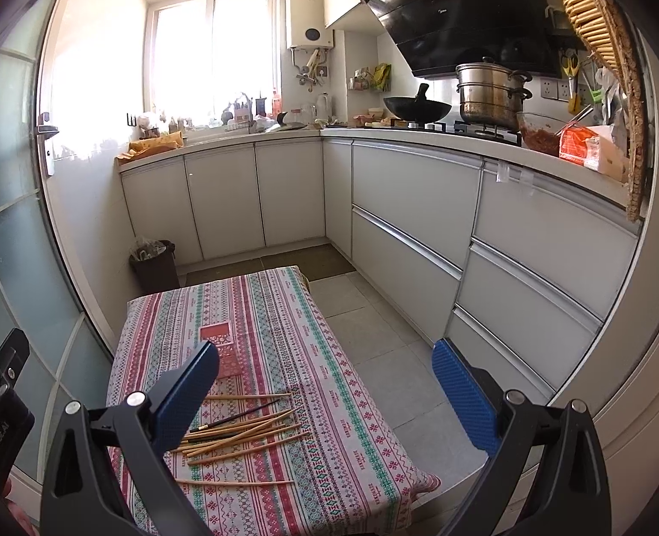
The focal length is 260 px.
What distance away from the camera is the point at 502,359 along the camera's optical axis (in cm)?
57.7

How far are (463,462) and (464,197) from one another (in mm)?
770

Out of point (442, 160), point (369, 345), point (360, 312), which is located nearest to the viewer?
point (442, 160)

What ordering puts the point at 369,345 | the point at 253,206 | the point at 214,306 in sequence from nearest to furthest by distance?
the point at 214,306 < the point at 369,345 < the point at 253,206

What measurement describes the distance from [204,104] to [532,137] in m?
2.069

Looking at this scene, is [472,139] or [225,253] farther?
[225,253]

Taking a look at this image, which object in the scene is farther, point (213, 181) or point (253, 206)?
point (253, 206)

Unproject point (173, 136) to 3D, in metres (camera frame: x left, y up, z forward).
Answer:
(0.941, 0.800, 1.243)

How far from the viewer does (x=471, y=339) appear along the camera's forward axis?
693mm

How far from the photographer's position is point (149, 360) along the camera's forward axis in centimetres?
53.1

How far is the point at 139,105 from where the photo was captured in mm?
1286

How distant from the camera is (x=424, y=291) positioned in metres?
0.888

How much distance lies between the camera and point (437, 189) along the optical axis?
2.348 ft

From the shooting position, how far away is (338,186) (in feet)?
4.582

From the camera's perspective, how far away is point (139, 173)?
1105mm

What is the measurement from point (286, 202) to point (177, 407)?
155.2cm

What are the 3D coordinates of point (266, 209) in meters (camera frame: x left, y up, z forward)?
(0.372, 0.350, 1.517)

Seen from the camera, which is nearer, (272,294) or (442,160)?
(442,160)

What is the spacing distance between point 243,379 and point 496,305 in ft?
2.131

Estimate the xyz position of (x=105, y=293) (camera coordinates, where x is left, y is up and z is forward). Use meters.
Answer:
(0.912, -0.103, 0.780)

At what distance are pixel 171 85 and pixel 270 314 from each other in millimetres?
1986

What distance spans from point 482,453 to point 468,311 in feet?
1.531

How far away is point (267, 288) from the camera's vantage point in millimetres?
816
